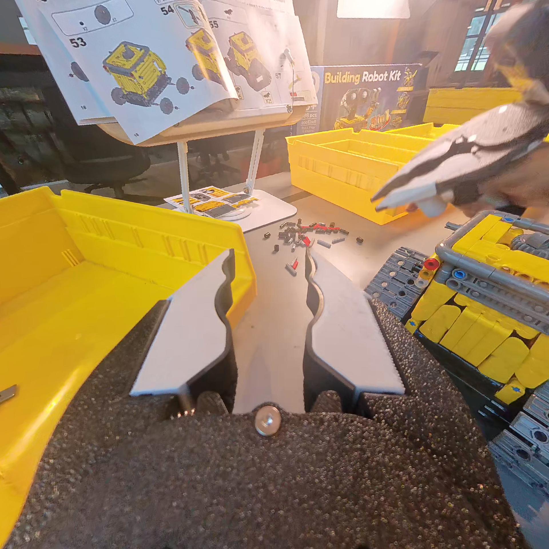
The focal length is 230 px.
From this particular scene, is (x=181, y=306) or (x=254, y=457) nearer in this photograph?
(x=254, y=457)

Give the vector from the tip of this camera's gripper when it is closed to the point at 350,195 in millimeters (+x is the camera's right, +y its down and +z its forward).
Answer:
(143, -134, 281)

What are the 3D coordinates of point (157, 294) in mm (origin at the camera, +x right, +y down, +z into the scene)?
(-142, 24, 280)

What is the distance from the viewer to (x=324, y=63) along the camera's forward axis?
0.540 metres

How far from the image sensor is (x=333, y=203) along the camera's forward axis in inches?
19.02

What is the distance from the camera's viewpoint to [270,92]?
1.156 ft

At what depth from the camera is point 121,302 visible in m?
0.270

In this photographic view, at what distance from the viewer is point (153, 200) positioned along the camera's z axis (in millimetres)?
2066

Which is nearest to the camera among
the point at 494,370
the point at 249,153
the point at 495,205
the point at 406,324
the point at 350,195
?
the point at 494,370

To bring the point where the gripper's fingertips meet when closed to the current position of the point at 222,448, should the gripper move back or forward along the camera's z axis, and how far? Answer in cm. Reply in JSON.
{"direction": "back", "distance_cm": 10.5}

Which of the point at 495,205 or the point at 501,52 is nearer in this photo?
the point at 501,52

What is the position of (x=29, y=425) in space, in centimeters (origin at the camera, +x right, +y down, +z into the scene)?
(-18.3, 11.3, 17.3)

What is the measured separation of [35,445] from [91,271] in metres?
0.213

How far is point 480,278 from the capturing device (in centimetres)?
13.3

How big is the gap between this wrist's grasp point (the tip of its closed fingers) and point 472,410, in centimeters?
18.1

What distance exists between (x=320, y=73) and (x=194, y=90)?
410 millimetres

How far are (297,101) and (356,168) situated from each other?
0.489 feet

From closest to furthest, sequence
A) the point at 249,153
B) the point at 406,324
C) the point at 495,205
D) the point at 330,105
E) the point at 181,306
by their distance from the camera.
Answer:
1. the point at 181,306
2. the point at 406,324
3. the point at 495,205
4. the point at 330,105
5. the point at 249,153

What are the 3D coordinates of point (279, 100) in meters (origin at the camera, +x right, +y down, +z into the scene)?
(0.008, -0.276, 0.364)

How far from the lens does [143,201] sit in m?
2.011

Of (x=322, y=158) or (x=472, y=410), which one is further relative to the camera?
(x=322, y=158)

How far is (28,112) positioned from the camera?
2087 mm

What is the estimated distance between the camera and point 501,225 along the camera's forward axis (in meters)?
0.164

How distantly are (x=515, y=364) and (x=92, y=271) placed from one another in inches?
17.14

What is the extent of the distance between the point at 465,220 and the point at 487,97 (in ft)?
2.181

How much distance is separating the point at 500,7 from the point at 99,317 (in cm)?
336.7

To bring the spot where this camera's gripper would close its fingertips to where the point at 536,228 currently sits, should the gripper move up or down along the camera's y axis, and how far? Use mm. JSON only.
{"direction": "up", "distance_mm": 19}
